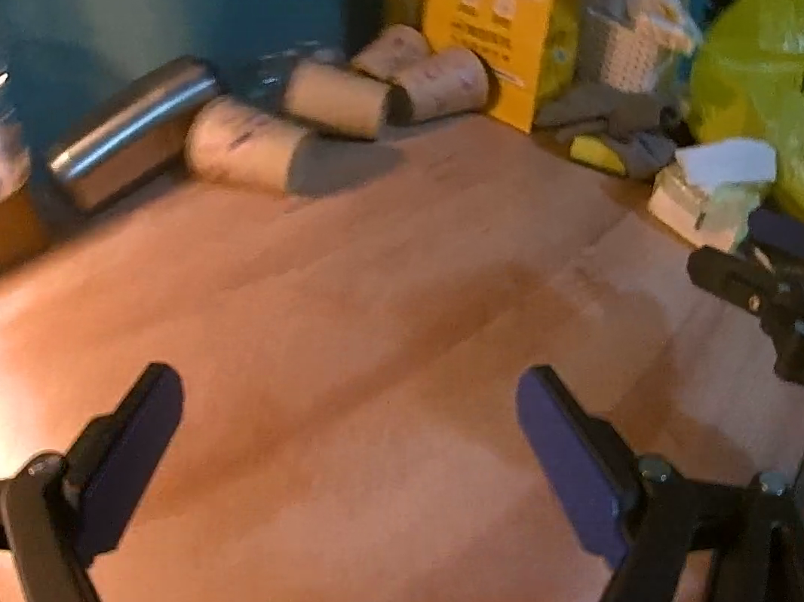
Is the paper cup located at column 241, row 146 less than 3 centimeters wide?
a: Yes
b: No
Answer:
b
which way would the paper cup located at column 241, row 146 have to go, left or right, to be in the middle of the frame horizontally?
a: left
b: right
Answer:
b
